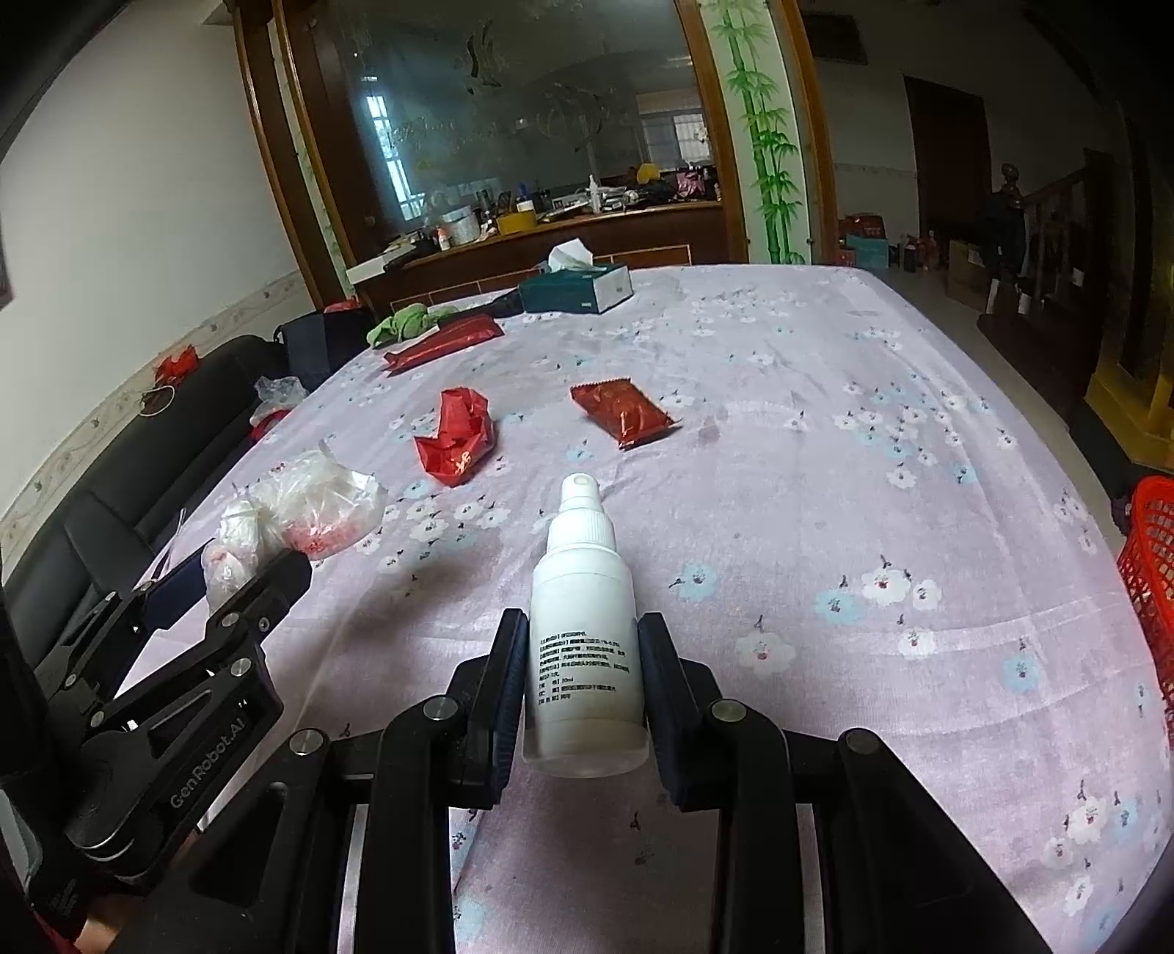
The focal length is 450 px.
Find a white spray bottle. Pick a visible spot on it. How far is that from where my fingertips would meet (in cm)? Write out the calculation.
Where the fingertips would meet: pixel (581, 630), depth ≈ 12.9 cm
White spray bottle: pixel (585, 625), depth ≈ 10.6 cm
Forward = object depth − fingertip depth = 10.6 − 12.9 = -2.3 cm
Right of the fingertips ≈ 0.1 cm
Down from the fingertips ≈ -0.8 cm
Distance = √(forward² + right² + down²) = √((-2.3)² + 0.1² + (-0.8)²) = 2.4 cm
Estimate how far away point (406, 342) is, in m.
0.705
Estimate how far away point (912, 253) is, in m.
2.827
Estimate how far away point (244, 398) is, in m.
1.141
